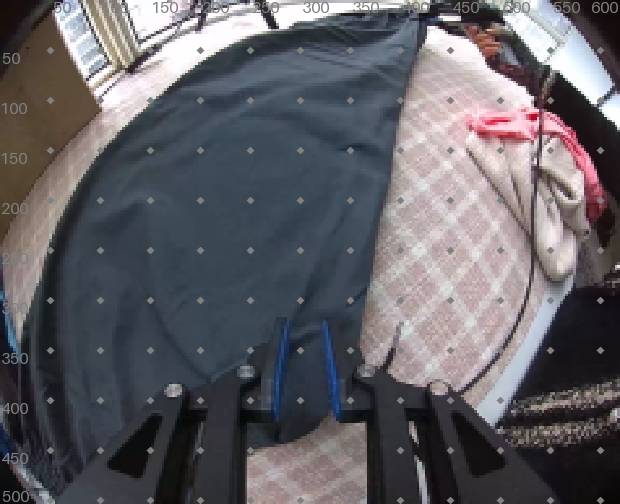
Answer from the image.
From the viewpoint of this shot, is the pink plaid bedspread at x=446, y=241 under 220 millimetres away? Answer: yes
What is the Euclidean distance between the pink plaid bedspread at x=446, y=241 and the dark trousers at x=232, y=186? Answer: about 163 millimetres
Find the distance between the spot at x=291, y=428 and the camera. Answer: about 122 millimetres
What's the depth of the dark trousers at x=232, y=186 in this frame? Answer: about 156 millimetres
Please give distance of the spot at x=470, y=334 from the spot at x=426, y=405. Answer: about 120 millimetres
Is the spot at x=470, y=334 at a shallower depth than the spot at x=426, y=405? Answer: no
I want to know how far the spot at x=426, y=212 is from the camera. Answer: about 165 millimetres
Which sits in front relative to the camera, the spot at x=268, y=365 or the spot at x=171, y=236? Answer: the spot at x=268, y=365
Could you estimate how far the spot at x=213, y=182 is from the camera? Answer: about 157 millimetres
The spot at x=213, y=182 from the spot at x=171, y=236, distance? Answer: about 50 millimetres
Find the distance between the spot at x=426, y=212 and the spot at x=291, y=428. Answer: about 180 millimetres
